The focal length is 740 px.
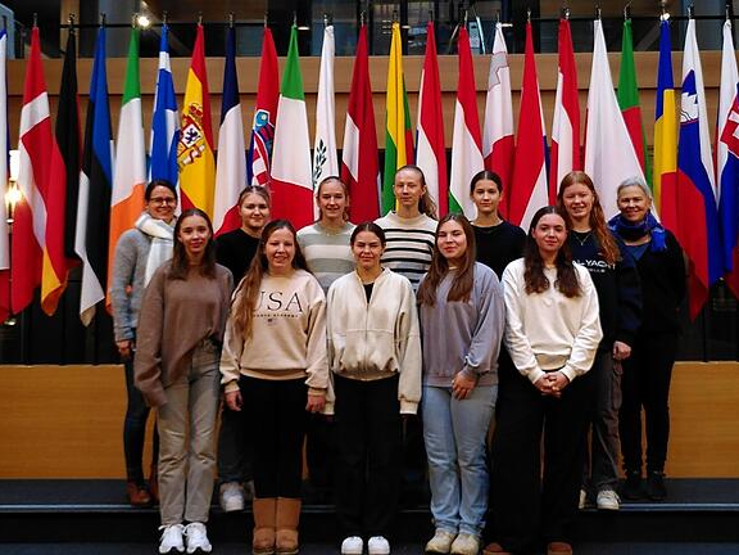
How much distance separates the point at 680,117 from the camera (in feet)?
14.1

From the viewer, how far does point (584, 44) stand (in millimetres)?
6045

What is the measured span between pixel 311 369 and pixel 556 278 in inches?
43.4

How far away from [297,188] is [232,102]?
70 centimetres

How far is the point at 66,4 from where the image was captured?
6857 mm

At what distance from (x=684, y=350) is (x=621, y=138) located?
343 centimetres

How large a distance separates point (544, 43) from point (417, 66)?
1511 millimetres

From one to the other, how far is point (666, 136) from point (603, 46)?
0.65m

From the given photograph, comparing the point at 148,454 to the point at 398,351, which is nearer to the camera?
the point at 398,351

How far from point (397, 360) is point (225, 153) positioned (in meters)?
1.94

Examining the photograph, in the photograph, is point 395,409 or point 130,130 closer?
point 395,409

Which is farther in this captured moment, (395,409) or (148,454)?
(148,454)

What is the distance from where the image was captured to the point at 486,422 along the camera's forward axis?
10.2ft

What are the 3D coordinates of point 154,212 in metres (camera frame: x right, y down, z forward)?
(-1.01, -0.30, 3.49)

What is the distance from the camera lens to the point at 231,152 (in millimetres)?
4407

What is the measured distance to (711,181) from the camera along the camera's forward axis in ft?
13.8

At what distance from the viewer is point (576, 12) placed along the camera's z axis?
298 inches

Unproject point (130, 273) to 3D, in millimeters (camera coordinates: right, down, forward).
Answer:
(-1108, -21, 3430)

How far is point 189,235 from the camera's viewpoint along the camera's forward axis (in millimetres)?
3208

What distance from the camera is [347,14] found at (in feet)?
19.5

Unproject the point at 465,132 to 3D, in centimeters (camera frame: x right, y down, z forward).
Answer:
(57, -87, 445)
